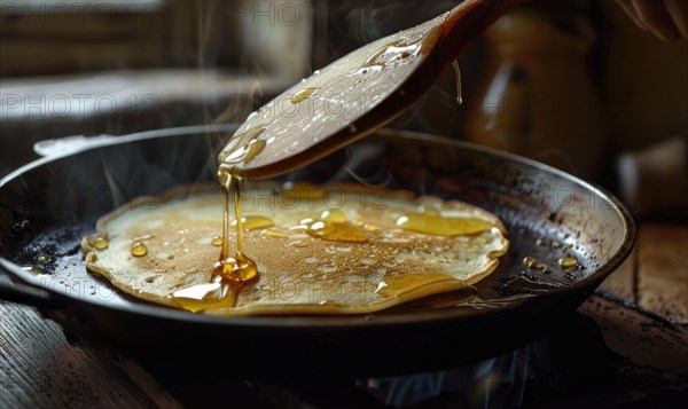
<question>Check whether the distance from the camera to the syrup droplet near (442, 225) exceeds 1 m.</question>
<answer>no</answer>
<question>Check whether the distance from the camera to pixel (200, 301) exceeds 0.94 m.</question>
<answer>no</answer>
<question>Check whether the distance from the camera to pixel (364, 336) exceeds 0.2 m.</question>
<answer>yes</answer>
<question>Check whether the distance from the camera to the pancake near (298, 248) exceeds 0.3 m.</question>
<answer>yes</answer>
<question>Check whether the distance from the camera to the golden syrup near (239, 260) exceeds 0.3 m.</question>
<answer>yes</answer>
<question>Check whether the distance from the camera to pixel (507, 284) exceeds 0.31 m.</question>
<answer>yes</answer>
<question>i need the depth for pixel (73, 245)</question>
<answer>0.486 m or so.</answer>
